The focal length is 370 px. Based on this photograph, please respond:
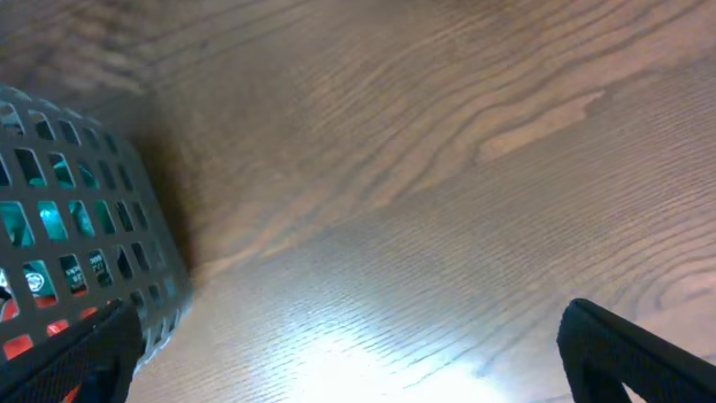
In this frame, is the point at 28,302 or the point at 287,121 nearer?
the point at 28,302

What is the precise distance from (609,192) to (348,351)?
0.901 ft

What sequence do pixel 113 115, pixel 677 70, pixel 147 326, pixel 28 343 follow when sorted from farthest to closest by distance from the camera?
pixel 113 115 > pixel 677 70 > pixel 147 326 > pixel 28 343

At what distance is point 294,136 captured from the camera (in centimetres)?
35.2

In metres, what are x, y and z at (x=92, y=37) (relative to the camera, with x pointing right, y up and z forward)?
(-0.269, 0.167, 0.371)

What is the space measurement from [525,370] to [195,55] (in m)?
0.43

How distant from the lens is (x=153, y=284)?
0.30 meters

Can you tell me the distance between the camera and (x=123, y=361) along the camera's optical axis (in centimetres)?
8.7

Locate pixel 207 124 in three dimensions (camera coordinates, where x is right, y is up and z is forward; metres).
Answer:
(-0.147, 0.075, 0.361)

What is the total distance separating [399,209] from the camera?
13.52 inches

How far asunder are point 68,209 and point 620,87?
0.43 m

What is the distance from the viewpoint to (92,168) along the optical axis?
28.0 centimetres

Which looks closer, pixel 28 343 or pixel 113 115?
pixel 28 343

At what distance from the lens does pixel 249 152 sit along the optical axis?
357 millimetres

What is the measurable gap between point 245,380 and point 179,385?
0.230 ft

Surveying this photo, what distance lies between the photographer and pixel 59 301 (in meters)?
0.21

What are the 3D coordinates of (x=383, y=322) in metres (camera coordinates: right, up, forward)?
(0.024, -0.113, 0.349)

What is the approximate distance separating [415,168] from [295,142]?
0.11 metres

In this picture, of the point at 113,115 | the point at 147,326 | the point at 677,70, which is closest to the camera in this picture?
the point at 147,326

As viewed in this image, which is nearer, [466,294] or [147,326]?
[147,326]

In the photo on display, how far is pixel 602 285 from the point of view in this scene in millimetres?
326

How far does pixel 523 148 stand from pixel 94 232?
1.128 ft

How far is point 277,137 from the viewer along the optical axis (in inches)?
13.93
